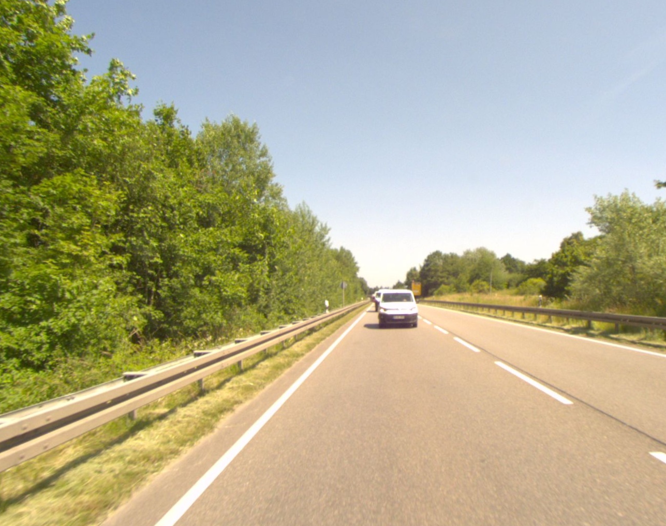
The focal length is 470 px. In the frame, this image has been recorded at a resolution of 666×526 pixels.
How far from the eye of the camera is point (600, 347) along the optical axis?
11.9 m

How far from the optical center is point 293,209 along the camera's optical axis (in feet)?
108

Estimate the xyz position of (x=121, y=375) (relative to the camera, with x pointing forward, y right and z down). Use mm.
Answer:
(9874, -4205, 2308)

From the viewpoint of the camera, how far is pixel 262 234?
22823 mm

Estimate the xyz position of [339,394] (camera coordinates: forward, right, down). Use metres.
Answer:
(7.83, 0.15, 2.23)

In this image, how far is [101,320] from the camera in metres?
8.94

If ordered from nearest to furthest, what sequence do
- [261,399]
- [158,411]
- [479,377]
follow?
[158,411]
[261,399]
[479,377]

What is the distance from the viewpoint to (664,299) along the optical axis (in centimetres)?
1843

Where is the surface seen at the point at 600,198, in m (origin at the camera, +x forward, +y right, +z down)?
(22.03, 13.11, -3.10)

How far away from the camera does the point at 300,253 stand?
24.9 metres

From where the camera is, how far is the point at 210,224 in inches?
746

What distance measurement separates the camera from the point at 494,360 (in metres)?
10.6

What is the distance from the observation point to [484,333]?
56.6ft

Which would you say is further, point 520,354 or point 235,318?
point 235,318

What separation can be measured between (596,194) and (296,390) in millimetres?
20491

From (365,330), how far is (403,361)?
1077 cm

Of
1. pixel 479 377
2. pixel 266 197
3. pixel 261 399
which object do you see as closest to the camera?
pixel 261 399

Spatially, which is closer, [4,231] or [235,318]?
[4,231]

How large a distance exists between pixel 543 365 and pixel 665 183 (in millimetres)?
10544

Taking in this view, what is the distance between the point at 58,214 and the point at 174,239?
4.39 m

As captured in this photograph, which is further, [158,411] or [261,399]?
[261,399]

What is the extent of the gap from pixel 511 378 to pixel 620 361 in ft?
10.5

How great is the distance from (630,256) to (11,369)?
23494mm
